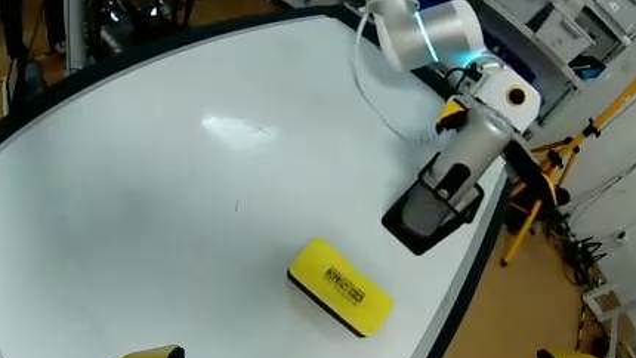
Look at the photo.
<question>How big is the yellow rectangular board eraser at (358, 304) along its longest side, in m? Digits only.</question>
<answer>0.109</answer>
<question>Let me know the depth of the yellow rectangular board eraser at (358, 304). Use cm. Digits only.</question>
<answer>30.5</answer>
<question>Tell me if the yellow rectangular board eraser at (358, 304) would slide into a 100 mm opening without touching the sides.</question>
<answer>Yep</answer>
